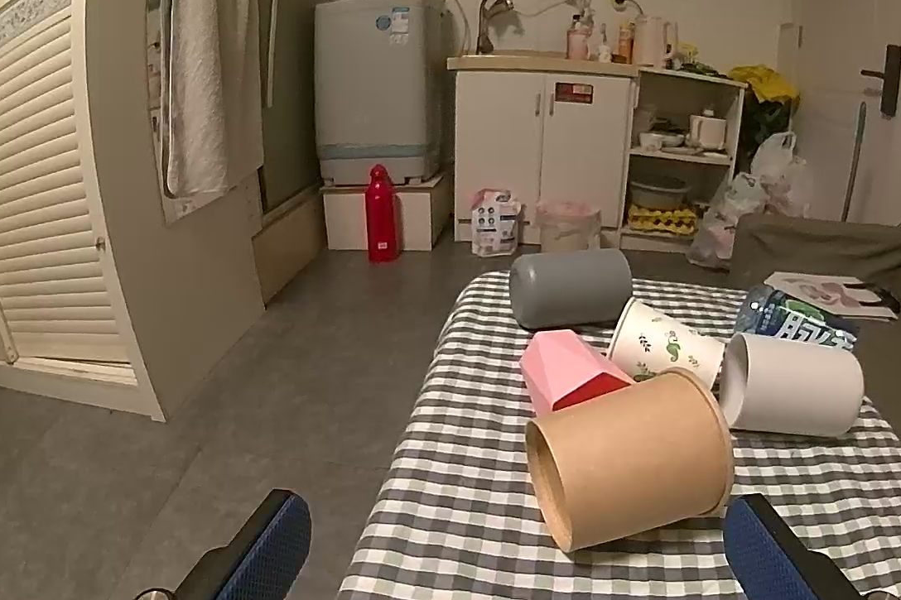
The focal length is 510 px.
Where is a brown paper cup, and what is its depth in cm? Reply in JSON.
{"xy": [633, 459], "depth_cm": 22.9}
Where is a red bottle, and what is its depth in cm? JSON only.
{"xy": [379, 198], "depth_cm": 184.3}
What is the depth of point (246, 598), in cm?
7.4
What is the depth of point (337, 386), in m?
1.24
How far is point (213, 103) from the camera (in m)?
1.00
